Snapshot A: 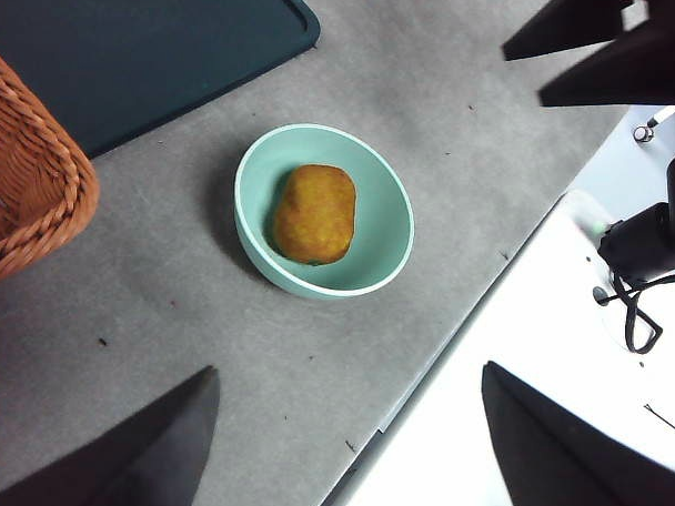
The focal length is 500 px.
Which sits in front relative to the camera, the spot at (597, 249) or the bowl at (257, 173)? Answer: the bowl at (257, 173)
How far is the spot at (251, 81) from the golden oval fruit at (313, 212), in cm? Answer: 14.5cm
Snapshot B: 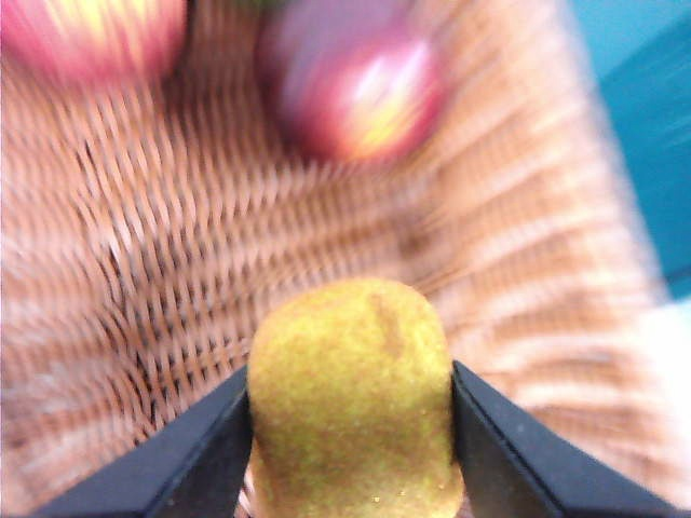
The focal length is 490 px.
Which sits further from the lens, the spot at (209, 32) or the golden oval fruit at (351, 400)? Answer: the spot at (209, 32)
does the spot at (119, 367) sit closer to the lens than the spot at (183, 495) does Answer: no
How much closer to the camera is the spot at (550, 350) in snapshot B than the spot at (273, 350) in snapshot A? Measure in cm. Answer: 15.1cm
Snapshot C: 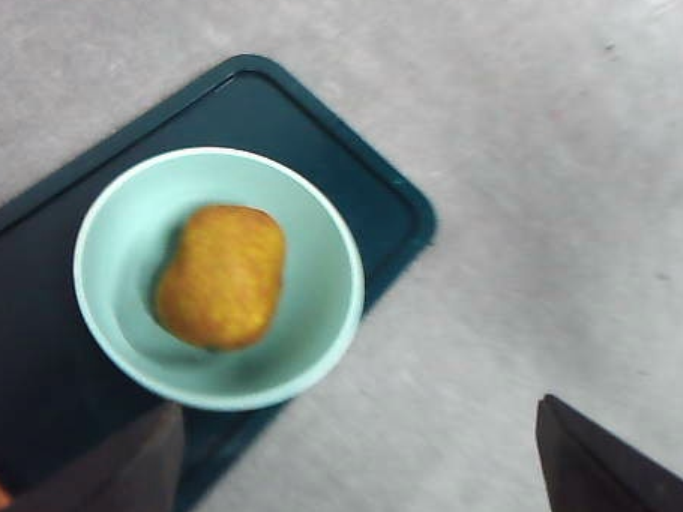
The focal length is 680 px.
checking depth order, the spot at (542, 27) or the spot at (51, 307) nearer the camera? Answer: the spot at (51, 307)
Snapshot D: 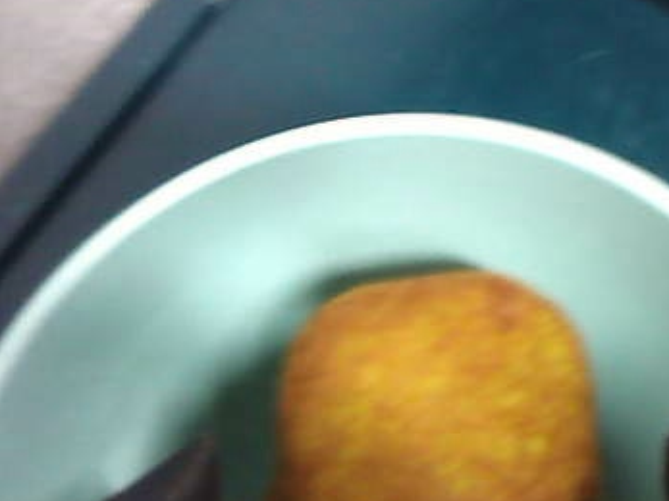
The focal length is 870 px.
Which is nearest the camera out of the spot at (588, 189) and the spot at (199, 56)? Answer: the spot at (588, 189)
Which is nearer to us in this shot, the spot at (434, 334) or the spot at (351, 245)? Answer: the spot at (434, 334)
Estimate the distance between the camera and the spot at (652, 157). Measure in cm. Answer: 18.5cm
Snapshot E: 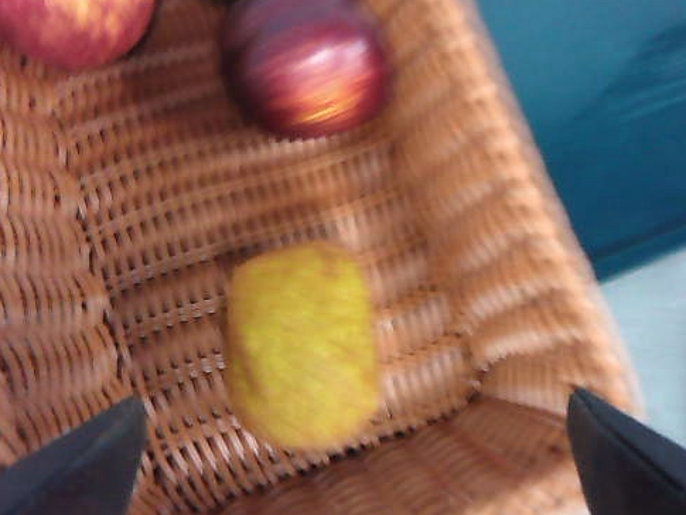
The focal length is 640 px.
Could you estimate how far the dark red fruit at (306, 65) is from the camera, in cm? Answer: 22.6cm
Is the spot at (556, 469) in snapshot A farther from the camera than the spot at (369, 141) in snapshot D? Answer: no
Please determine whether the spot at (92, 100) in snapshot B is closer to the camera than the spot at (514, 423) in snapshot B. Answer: no
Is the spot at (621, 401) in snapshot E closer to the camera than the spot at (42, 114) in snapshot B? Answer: no
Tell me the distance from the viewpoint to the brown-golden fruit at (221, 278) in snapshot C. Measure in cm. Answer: 30.6cm
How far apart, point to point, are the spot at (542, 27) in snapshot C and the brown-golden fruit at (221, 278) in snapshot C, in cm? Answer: 35.6cm
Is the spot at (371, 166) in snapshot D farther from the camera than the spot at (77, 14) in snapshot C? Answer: no
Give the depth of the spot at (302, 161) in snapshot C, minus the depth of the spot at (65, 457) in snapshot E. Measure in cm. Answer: 30.4cm
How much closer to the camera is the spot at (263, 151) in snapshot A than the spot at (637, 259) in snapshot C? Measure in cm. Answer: 12.2cm
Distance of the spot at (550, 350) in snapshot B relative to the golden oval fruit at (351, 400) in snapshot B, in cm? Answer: 9.5cm
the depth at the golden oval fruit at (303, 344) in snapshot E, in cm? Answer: 20.6cm
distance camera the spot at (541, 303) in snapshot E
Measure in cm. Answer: 22.5cm
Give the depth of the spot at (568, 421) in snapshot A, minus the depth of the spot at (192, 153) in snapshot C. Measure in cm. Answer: -22.8cm
